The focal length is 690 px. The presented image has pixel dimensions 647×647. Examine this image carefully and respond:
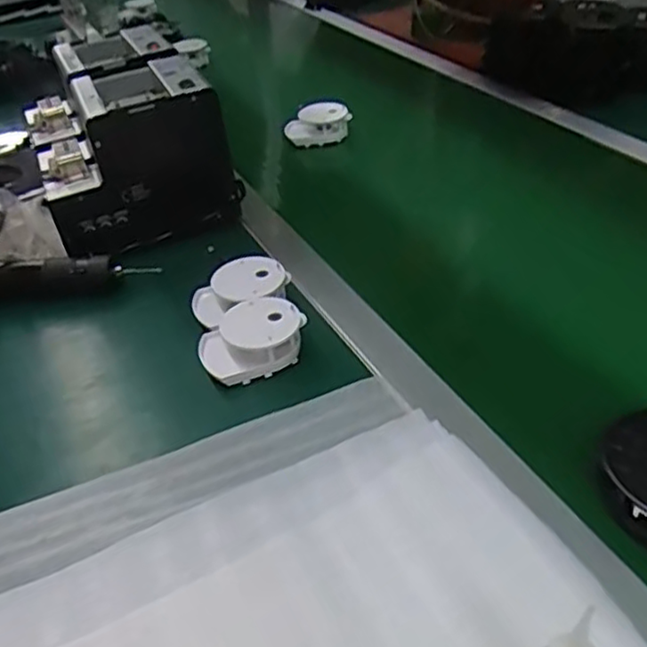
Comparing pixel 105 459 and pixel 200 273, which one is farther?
pixel 200 273

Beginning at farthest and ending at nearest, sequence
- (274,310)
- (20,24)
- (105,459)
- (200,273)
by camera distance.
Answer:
(20,24)
(200,273)
(274,310)
(105,459)

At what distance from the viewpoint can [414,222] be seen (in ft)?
4.890

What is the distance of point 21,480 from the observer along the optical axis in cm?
48.6

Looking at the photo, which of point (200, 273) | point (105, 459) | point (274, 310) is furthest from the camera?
point (200, 273)

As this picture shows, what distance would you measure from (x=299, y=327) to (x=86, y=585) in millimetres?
242

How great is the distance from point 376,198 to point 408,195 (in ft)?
0.226

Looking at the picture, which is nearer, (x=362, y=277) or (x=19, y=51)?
(x=19, y=51)

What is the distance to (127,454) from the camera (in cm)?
49.4

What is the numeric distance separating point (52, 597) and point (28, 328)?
0.954ft

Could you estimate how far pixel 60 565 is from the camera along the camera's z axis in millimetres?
414

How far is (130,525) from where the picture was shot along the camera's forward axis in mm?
436

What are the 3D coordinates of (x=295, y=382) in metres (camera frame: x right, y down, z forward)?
(-0.022, 0.046, 0.540)

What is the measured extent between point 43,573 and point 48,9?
1.467 meters

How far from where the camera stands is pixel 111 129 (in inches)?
25.48

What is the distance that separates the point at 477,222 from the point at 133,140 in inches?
38.74

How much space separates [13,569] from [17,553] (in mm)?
12

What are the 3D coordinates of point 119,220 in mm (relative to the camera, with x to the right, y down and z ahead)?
(-202, -102, 682)

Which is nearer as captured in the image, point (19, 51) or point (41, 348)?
point (41, 348)

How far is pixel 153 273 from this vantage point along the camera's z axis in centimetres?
65.2

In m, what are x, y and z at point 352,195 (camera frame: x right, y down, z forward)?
(0.063, -0.273, 1.468)

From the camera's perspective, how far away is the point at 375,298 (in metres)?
1.612

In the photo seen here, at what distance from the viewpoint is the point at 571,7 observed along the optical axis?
37.28 inches
